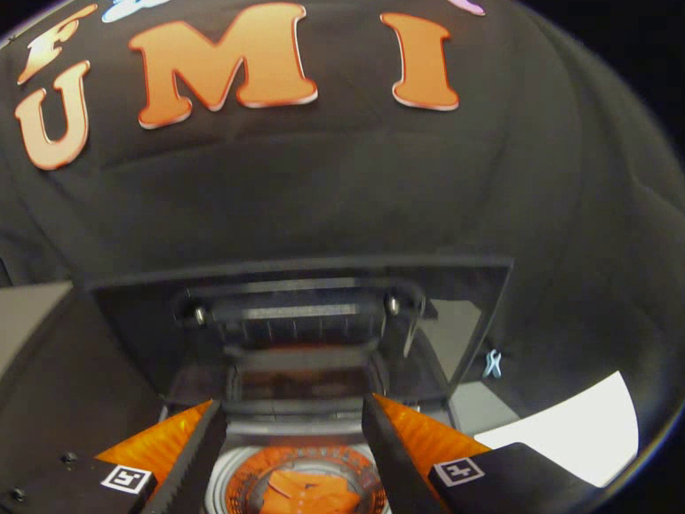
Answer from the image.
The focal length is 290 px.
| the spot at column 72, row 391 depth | 135 mm |
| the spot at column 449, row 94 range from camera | 548 mm |
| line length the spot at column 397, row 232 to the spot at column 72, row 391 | 707 mm |
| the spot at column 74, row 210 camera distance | 506 mm |
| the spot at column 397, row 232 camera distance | 702 mm |
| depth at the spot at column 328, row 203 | 635 mm |
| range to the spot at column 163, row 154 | 504 mm |
